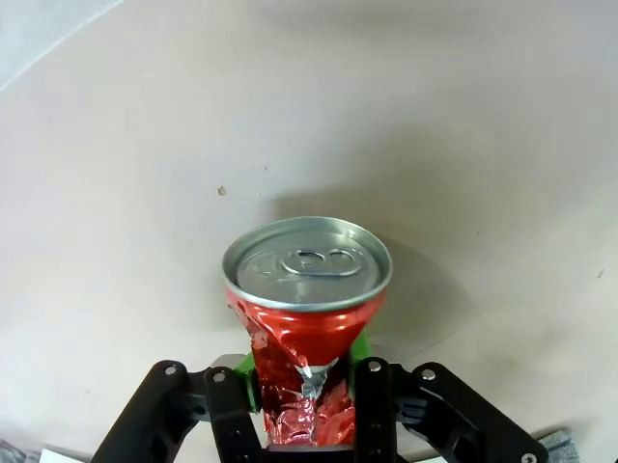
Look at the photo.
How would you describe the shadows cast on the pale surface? Soft and diffuse
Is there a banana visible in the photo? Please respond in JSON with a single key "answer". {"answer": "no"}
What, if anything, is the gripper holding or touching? A crumpled red can
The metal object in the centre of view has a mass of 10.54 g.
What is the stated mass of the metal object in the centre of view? 10.54 g
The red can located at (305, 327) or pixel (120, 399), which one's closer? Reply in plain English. When pixel (120, 399) and the red can located at (305, 327) are compared by distance to the camera, the closer is the red can located at (305, 327).
